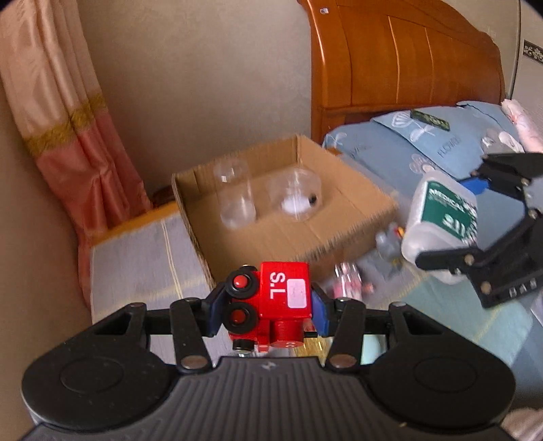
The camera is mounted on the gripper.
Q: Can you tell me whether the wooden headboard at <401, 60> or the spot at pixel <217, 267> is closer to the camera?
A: Closer: the spot at pixel <217, 267>
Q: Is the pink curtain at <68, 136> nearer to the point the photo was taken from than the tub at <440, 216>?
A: no
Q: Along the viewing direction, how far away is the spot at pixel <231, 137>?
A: Maybe 94.9 cm.
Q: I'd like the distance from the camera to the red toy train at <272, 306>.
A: 12.7 cm, roughly.
